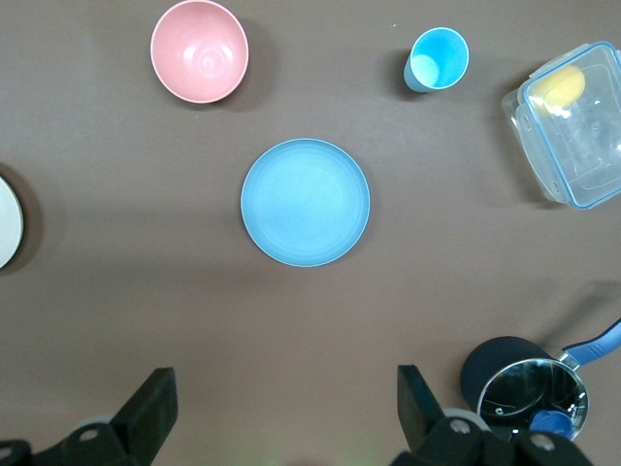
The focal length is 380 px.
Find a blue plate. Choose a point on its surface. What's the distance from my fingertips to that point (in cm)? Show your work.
Where the fingertips would meet: at (288, 371), depth ≈ 16.4 cm
Blue plate: at (305, 193), depth ≈ 60.3 cm
Ahead = object depth − fingertip depth = 60.3 − 16.4 = 43.9 cm
Right of the fingertips ≈ -0.2 cm
Down from the fingertips ≈ -12.5 cm
Total distance = √(ahead² + right² + down²) = √(43.9² + (-0.2)² + (-12.5)²) = 45.6 cm
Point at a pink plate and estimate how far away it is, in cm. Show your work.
Location: (199, 43)
Opposite edges: (150, 51), (247, 51)
Span in the image = 247 − 150 = 97 px
Actual span ≈ 13.9 cm
Depth = focal length × actual span / span in the image = 380 × 13.9 / 97 = 54.5 cm
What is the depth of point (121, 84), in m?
0.58
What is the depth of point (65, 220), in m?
0.61
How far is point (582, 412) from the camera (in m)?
0.56
